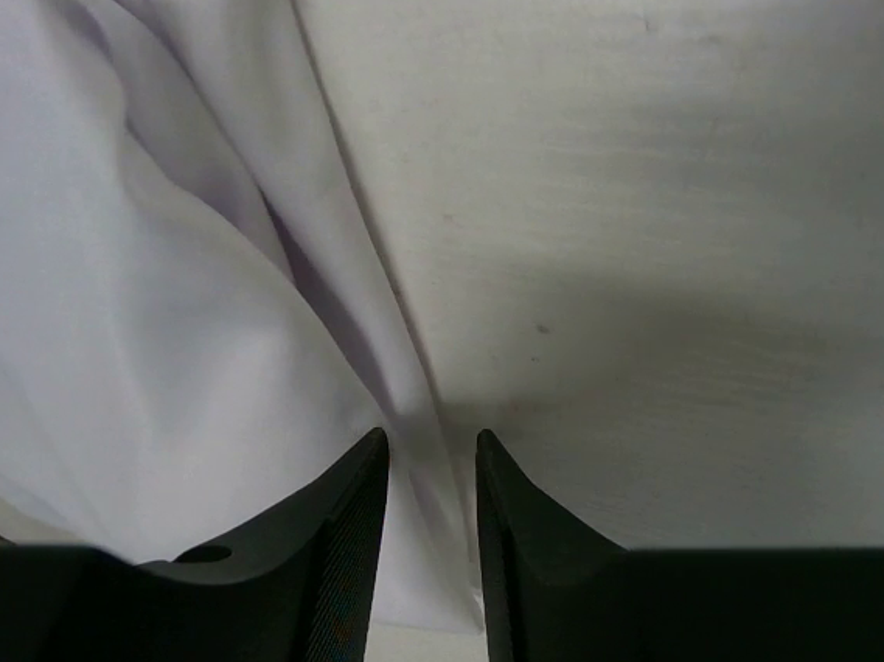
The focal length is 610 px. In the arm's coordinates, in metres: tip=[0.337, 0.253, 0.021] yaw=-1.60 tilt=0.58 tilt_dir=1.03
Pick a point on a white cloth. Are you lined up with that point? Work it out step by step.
White cloth: pixel (185, 334)
Going straight down, the gripper lands at: (443, 429)
Error right in the image: about -0.064 m
Error up in the image: about 0.019 m
Image right, in the arm's axes = (cos(yaw), sin(yaw)) = (cos(-1.60), sin(-1.60)) = (-0.029, -1.000)
Image up, in the arm's axes = (-sin(yaw), cos(yaw)) = (1.000, -0.029)
Move = error right * image right + error up * image up = -0.064 * (-0.029, -1.000) + 0.019 * (1.000, -0.029) = (0.021, 0.063) m
Target = tip + move = (0.337, 0.253) + (0.021, 0.063) = (0.358, 0.316) m
Length of the move = sqrt(0.021^2 + 0.063^2) = 0.066 m
Lined up (within 0.02 m)? 0.066 >= 0.02, so no
